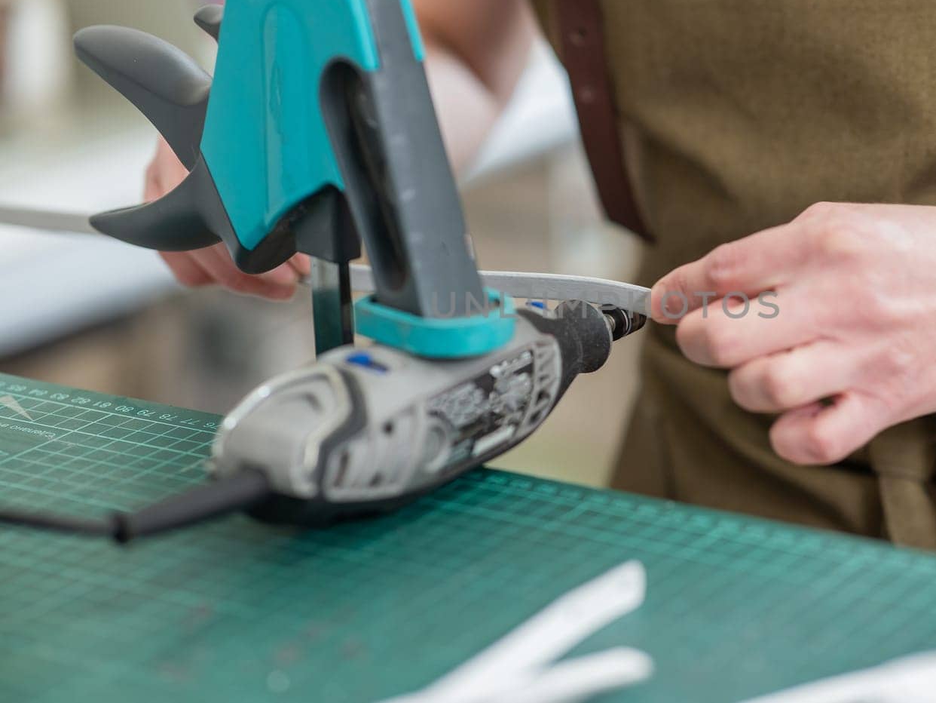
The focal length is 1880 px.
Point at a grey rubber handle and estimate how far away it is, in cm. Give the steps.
Pixel: (152, 82)
Edges: (93, 26), (202, 130)
Span in the image = √((202 - 93)² + (130 - 26)²) = 151 px
True span ≈ 5.3 cm
Depth = focal length × true span / span in the image = 1880 × 5.3 / 151 = 66.0 cm
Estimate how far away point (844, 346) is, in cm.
62.7
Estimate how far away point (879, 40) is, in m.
0.72
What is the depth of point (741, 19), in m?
0.74
